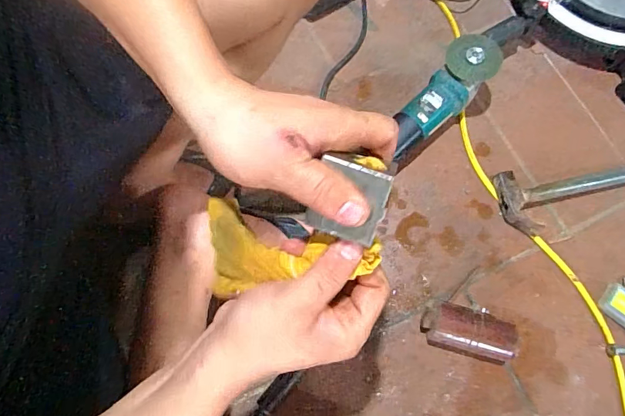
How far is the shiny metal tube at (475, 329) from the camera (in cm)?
59.1
